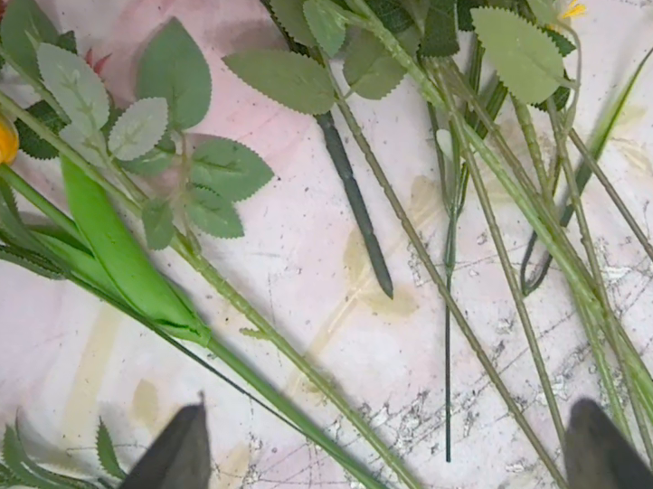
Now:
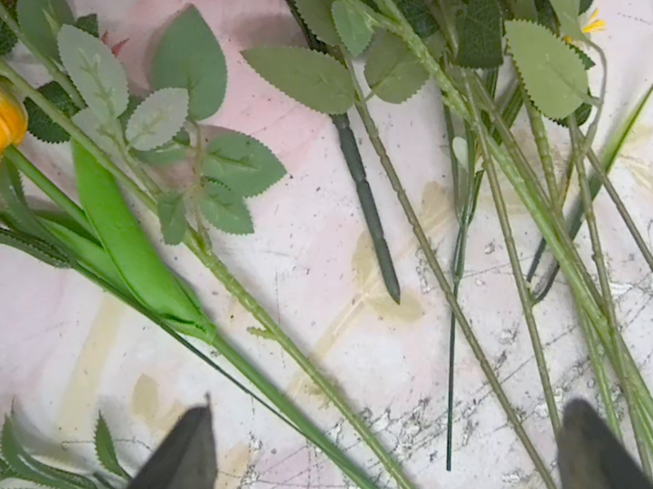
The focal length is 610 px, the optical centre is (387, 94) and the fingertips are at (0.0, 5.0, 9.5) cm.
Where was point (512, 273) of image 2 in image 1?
[501, 263]
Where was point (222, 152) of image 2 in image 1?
[209, 158]
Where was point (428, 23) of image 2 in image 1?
[402, 18]
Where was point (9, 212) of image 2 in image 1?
[4, 229]
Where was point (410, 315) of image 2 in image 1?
[404, 309]
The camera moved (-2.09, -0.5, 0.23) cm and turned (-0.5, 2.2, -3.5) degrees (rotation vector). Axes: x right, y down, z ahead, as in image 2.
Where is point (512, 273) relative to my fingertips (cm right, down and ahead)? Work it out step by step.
Match in image 1: (501, 263)
Lens distortion: small
Corrected for the turn = (501, 263) rotated by (0.5, -2.2, 3.5) degrees = (466, 262)
Disparity in x = 466 - 512 = -46 px
Pixels from centre = 466 - 387 = 79 px
Depth = (focal length * move right - pixels from centre * move ahead) / disparity = (610 * (-2.09) - 79 * 0.23) / (-46) = (-1274.9 - 18.17) / (-46) = -1293.07 / (-46) = 28.1 cm
Right of the camera ≈ 5.7 cm
Down from the camera ≈ 7.7 cm
Offset = (right, down, depth) - fingertips = (5.7, 7.7, 28.1) - (0.0, 5.0, 9.5) = (5.7, 2.7, 18.6) cm
Would closing now pinch that exact spot? no
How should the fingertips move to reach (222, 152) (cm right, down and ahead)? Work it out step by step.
Match in image 1: (209, 158)
Lens distortion: small
Corrected for the turn = (209, 158) rotated by (0.5, -2.2, 3.5) degrees = (180, 142)
Disparity in x = 180 - 222 = -42 px
Pixels from centre = 180 - 387 = -207 px
Depth = (focal length * move right - pixels from centre * move ahead) / disparity = (610 * (-2.09) - (-207) * 0.23) / (-42) = (-1274.9 - (-47.61)) / (-42) = -1227.29 / (-42) = 29.2 cm
Right of the camera ≈ -7.9 cm
Down from the camera ≈ 2.6 cm
Offset = (right, down, depth) - fingertips = (-7.9, 2.6, 29.2) - (0.0, 5.0, 9.5) = (-7.9, -2.4, 19.7) cm
Would closing now pinch that exact spot? no
